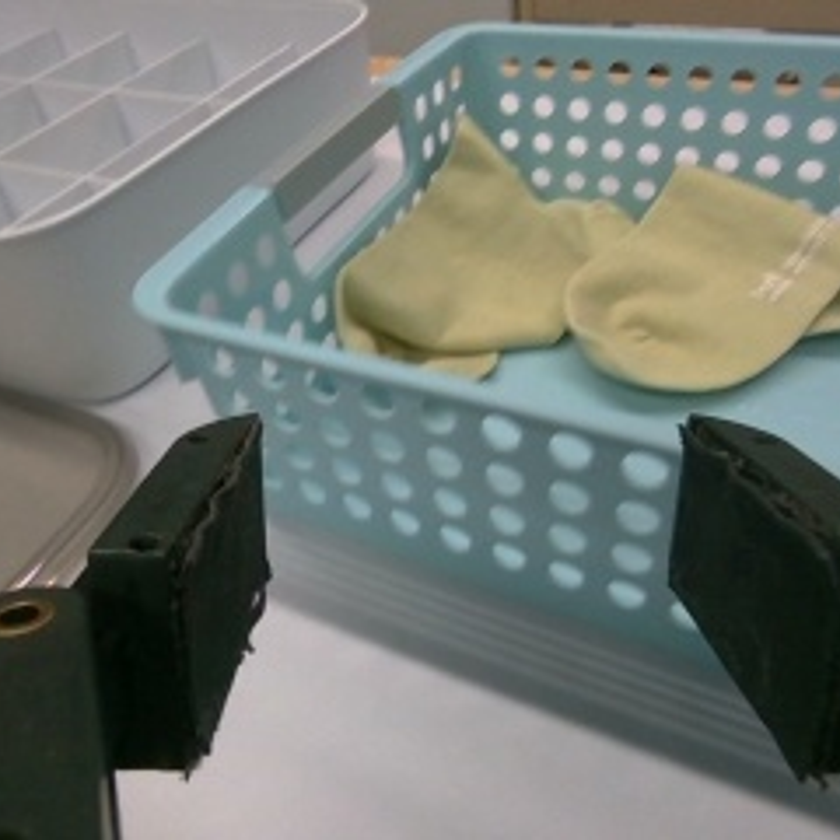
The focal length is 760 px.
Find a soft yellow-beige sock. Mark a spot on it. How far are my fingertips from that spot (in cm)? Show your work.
Where the fingertips would meet: at (464, 464), depth: about 11.2 cm
Soft yellow-beige sock: at (698, 299), depth: about 27.3 cm
Forward = object depth - fingertip depth = 27.3 - 11.2 = 16.1 cm
Right of the fingertips: about 9.7 cm
Down from the fingertips: about -5.0 cm
Distance = sqrt(forward^2 + right^2 + down^2) = sqrt(16.1^2 + 9.7^2 + (-5.0)^2) = 19.4 cm
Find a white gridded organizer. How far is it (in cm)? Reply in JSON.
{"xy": [113, 106], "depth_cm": 38.4}
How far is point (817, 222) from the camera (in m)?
0.264
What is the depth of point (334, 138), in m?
0.247
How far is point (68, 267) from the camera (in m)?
0.247
